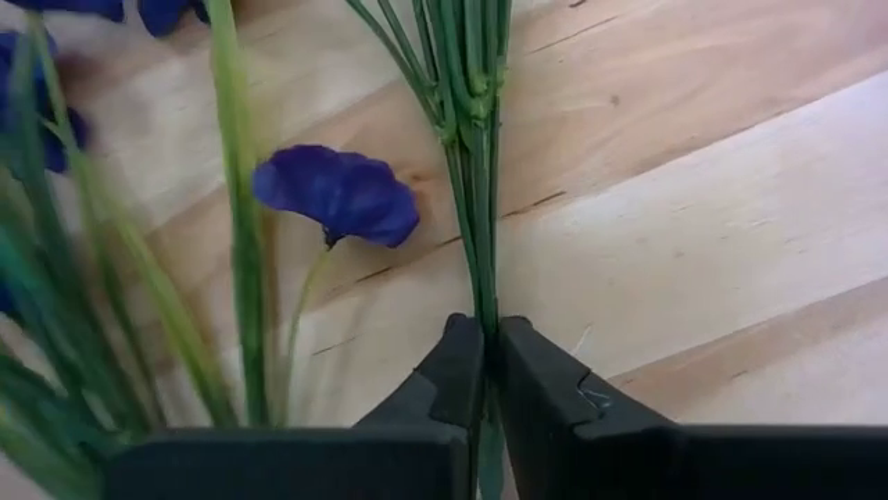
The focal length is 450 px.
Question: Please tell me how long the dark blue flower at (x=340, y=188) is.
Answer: Estimated 0.038 m.

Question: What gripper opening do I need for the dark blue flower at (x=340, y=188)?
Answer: About 0.021 m across.

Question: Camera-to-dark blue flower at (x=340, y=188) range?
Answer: About 0.100 m from the camera.

